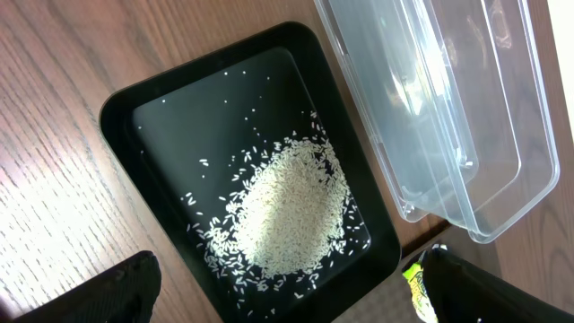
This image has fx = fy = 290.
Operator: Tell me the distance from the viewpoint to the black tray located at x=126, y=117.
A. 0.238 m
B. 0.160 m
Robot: A. 0.238 m
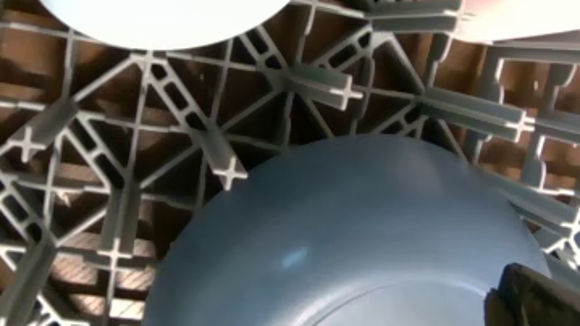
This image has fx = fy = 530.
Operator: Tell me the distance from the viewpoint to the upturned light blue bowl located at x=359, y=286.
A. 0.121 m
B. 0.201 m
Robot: B. 0.201 m
